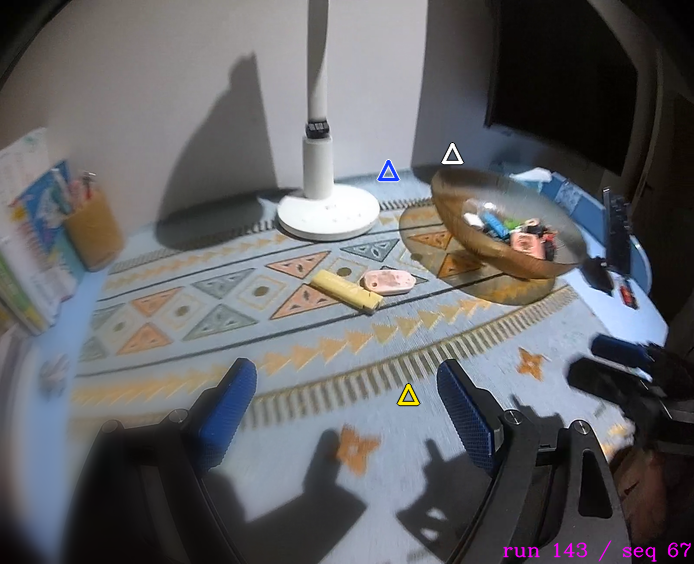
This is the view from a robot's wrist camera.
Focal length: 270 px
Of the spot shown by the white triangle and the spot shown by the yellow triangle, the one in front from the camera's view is the spot shown by the yellow triangle.
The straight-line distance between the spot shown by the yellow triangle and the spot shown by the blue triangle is 42.9 centimetres.
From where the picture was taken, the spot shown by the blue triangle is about 48.8 centimetres away.
